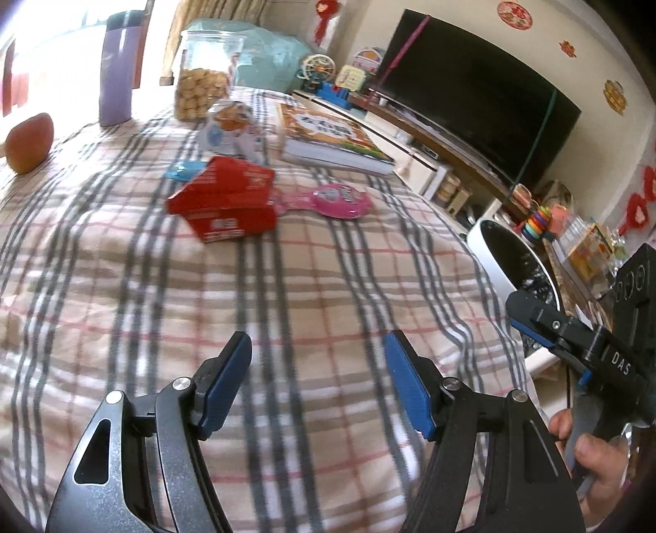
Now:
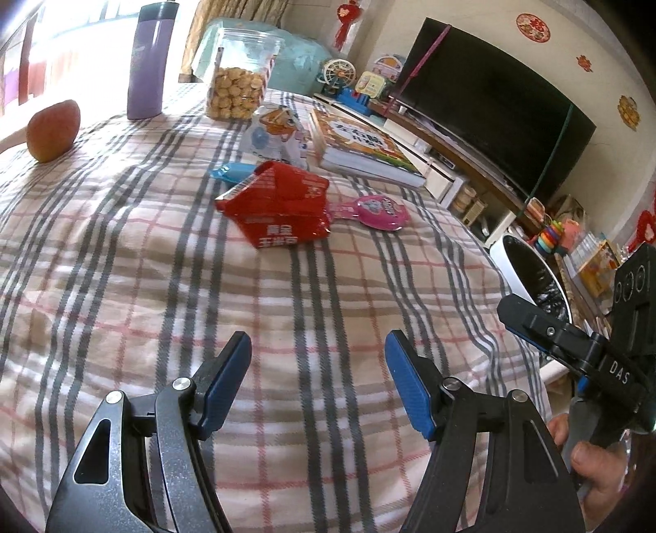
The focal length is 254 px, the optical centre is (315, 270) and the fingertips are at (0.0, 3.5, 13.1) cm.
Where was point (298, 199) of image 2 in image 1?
[240, 191]
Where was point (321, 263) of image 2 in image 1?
[268, 254]
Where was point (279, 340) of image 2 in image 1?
[220, 333]
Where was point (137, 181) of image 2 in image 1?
[101, 187]
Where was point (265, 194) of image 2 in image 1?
[206, 189]
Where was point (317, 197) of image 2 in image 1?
[260, 188]
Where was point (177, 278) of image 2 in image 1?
[128, 276]
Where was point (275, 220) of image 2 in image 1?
[219, 214]
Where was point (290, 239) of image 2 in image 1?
[235, 232]
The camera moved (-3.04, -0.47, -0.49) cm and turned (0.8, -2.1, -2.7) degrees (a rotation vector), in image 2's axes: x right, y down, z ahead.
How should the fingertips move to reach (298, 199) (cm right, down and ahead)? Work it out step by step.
Same point in image 1: (240, 191)
Lens distortion: too large to triangulate
Depth ~ 16.7 cm
Right of the camera ~ -1.2 cm
Down from the camera ~ -4.8 cm
Offset = (right, down, depth) - fingertips = (-1.2, -4.8, 16.7) - (0.0, 3.5, 13.1) = (-1.2, -8.3, 3.6) cm
Between the fingers? no
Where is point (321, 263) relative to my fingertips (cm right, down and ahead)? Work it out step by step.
Same point in image 1: (268, 254)
Lens distortion: small
Without the rotation = (268, 254) rotated by (-0.8, 2.1, 2.7) degrees = (278, 256)
Parallax in x = 278 - 321 = -43 px
Pixels from centre = 278 - 315 = -37 px
Depth = (focal length * move right - pixels from centre * move ahead) / parallax = (254 * (-3.04) - (-37) * (-0.49)) / (-43) = (-772.16 - 18.13) / (-43) = -790.29 / (-43) = 18.4 cm
Right of the camera = (x - centre x) * depth / focal length = (321 - 315) * 18.4 / 254 = 0.4 cm
Down from the camera = (y - centre y) * depth / focal length = (263 - 270) * 18.4 / 254 = -0.5 cm
Offset = (right, down, depth) - fingertips = (0.4, -0.5, 18.4) - (0.0, 3.5, 13.1) = (0.4, -4.0, 5.3) cm
Between the fingers? no
